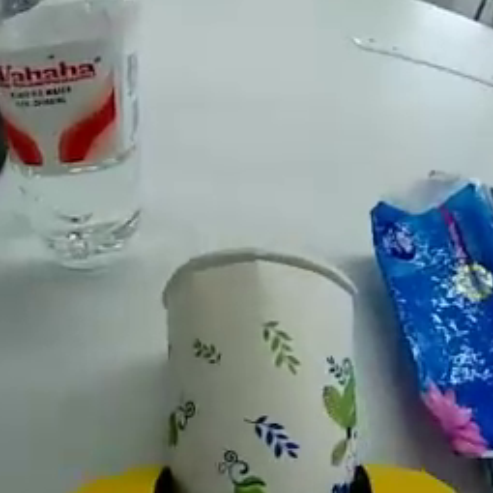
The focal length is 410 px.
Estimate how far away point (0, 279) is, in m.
0.17
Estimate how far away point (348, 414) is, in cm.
10.5
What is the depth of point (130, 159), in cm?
14.6
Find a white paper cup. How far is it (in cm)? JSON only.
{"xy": [261, 321], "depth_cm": 10.0}
